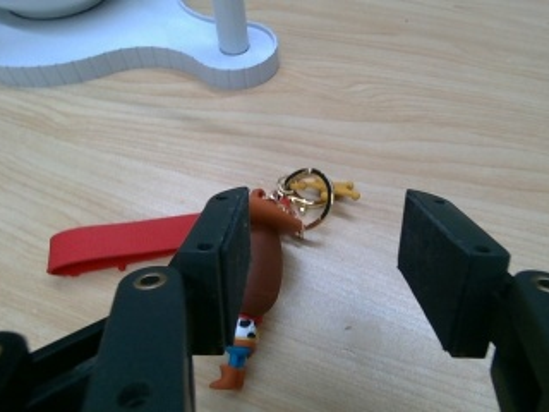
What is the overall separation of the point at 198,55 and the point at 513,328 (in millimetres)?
232

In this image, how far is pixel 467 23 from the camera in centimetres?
28.8

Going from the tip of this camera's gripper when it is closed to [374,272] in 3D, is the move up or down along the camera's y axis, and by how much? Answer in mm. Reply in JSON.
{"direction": "down", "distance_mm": 21}

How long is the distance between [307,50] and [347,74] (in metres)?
0.04

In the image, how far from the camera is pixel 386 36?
27.7 centimetres

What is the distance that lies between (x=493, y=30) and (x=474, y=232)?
0.28 metres

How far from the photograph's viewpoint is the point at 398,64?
0.26 metres

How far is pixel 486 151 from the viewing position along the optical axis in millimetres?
206

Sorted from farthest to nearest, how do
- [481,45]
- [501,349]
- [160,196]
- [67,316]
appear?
1. [481,45]
2. [160,196]
3. [67,316]
4. [501,349]

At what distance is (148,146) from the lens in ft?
0.71

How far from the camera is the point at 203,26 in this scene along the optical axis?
26.4 cm

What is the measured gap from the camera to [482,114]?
224 mm

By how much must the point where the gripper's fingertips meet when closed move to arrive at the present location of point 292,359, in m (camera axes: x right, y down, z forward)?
(-0.008, 0.051, 0.033)

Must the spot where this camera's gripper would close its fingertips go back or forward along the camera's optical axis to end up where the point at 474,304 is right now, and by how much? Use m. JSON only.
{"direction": "back", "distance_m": 0.036}

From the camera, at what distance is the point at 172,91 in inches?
9.60

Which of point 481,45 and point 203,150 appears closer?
point 203,150

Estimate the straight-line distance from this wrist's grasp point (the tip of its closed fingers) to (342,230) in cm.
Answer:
6.9

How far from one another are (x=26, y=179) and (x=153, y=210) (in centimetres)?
7.4

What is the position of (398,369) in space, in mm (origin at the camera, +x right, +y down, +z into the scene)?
(48, 63, 141)

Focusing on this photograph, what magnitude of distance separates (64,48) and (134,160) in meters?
0.11

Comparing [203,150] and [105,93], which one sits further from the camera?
[105,93]

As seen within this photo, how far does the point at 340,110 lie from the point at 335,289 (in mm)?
118

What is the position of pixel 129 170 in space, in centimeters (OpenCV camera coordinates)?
(-7.8, -1.9, 20.5)

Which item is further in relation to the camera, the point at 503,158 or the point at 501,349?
the point at 503,158

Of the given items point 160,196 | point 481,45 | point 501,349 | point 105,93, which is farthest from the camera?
point 481,45

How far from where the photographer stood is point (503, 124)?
0.22 metres

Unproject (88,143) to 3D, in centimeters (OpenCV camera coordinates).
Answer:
(-10.6, -3.6, 21.8)
